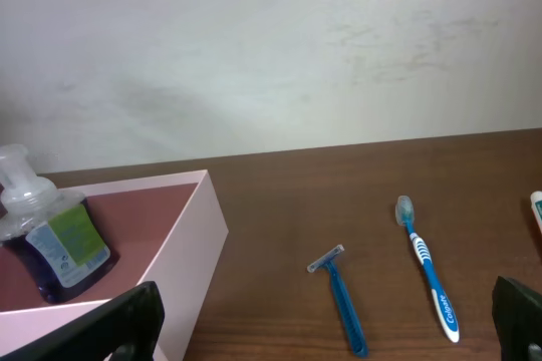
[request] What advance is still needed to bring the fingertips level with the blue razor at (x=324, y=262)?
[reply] 20.5 cm.
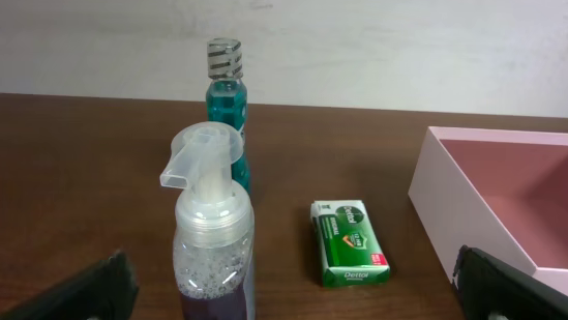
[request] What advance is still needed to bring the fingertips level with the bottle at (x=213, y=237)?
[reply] 5.8 cm.
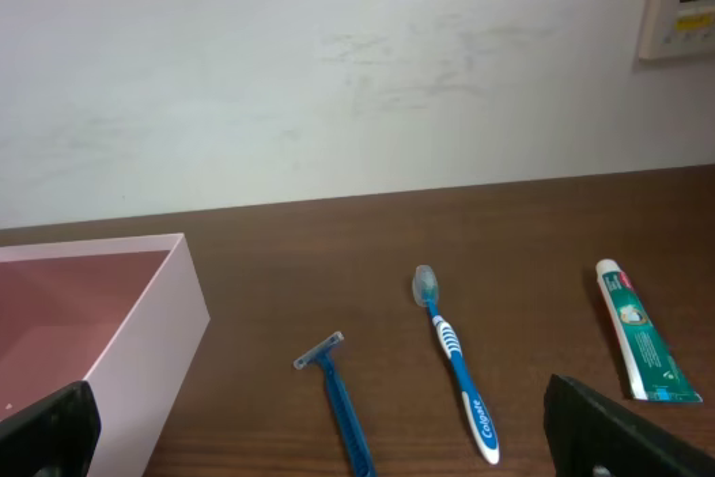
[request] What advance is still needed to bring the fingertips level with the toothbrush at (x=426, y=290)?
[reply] 26.2 cm.
